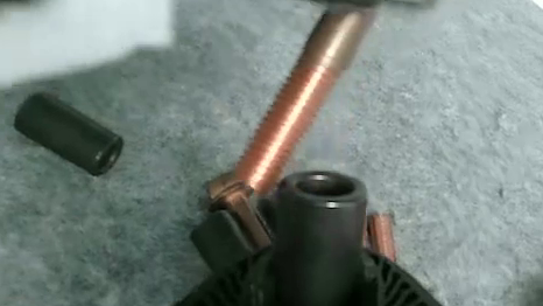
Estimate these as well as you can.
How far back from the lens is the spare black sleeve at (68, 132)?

Approximately 18.9 cm.

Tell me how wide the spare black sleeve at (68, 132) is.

Approximately 1.8 cm.

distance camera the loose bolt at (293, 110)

Approximately 9.8 cm.

